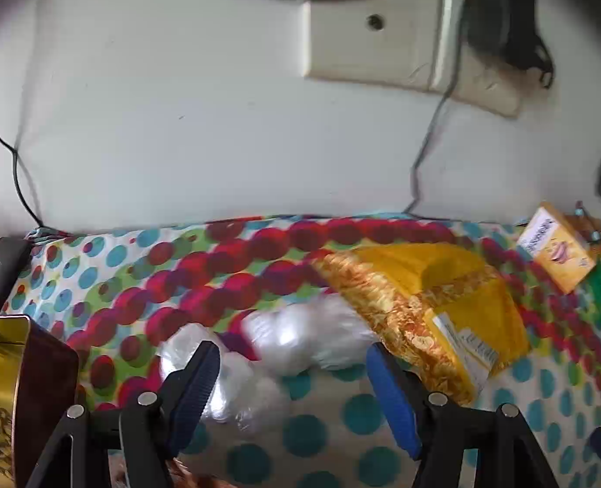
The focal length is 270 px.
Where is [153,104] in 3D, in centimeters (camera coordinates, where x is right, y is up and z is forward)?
(-10.0, 10.0, 14.8)

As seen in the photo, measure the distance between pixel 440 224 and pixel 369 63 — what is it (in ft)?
0.513

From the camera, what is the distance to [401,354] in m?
0.109

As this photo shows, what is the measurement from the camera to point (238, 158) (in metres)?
0.189

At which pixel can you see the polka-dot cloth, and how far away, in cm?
(319, 434), 11.5 cm

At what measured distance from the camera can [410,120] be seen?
0.168m

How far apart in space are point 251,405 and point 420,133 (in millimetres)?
206

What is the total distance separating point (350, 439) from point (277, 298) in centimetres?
10.0

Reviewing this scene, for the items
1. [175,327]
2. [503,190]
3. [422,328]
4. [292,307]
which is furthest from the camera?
[503,190]

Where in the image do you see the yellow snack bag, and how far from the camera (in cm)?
[436,307], 11.3 cm

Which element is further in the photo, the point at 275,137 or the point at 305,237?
the point at 305,237

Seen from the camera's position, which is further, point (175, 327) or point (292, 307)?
point (175, 327)

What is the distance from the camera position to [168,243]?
208mm

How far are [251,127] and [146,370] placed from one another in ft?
0.575

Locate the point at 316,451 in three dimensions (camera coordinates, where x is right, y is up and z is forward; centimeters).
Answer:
(0.9, -10.6, 10.8)

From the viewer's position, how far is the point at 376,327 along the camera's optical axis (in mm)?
115

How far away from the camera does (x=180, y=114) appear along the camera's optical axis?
158mm

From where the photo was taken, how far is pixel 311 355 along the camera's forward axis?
119 mm

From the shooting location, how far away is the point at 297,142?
0.182 metres
